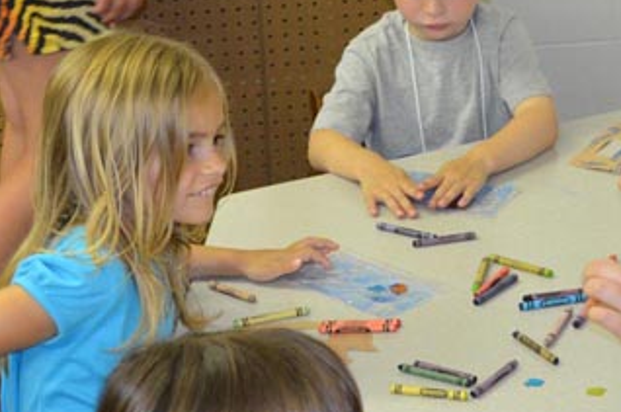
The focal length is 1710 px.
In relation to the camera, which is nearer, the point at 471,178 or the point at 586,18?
the point at 471,178

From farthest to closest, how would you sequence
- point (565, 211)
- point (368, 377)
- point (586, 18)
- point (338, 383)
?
point (586, 18)
point (565, 211)
point (368, 377)
point (338, 383)

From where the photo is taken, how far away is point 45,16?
2979 millimetres

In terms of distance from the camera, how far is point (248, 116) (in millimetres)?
3929

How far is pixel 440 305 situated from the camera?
6.98 feet

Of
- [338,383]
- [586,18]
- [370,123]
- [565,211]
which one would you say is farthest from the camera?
[586,18]

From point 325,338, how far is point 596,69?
7.75 feet

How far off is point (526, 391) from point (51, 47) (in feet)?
4.51

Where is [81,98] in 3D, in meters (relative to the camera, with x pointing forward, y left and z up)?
(2.04, 0.27, 0.13)

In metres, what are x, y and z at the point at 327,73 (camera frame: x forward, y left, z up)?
(3.91, -0.04, 0.30)

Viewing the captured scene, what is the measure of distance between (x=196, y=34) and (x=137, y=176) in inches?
72.8

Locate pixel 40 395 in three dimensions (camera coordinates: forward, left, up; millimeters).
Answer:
(2038, 317, -223)

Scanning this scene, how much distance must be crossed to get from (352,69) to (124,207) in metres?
0.92

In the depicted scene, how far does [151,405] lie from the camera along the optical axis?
4.52ft

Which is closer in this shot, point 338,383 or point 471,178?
point 338,383

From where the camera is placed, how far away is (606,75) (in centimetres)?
428

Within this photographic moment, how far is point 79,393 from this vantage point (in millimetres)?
2034

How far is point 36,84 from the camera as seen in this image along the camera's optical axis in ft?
10.1

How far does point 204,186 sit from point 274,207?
1.23 feet

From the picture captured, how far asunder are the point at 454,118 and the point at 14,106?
803mm

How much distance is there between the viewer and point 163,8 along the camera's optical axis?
150 inches

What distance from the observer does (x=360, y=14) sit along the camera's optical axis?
386 centimetres

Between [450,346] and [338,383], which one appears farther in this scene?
[450,346]
